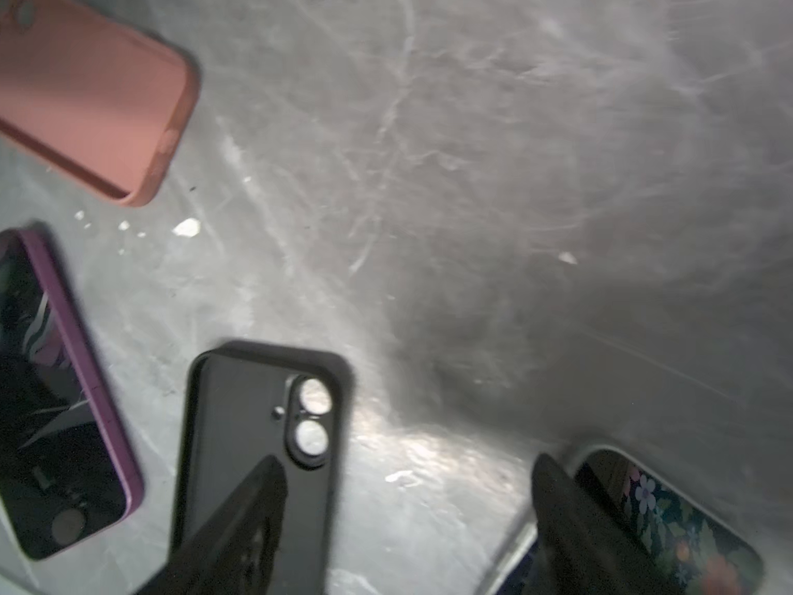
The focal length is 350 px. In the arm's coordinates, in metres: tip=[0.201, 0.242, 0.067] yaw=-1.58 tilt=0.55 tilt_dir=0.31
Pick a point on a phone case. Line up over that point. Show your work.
Phone case: pixel (89, 93)
Spot straight below the gripper: (423, 404)
Gap right in the image ≈ -0.172 m
Gap up in the image ≈ 0.142 m
Image right, in the arm's axes = (cos(yaw), sin(yaw)) = (cos(-1.58), sin(-1.58)) = (-0.009, -1.000)
Image up, in the arm's axes = (-sin(yaw), cos(yaw)) = (1.000, -0.009)
Move = gap right * image right + gap up * image up = -0.172 * (-0.009, -1.000) + 0.142 * (1.000, -0.009) = (0.144, 0.171) m
New position = tip + move = (0.201, 0.242) + (0.144, 0.171) = (0.345, 0.413) m
Length of the move = sqrt(0.144^2 + 0.171^2) = 0.224 m
Already lined up (within 0.02 m)? 0.224 >= 0.02, so no
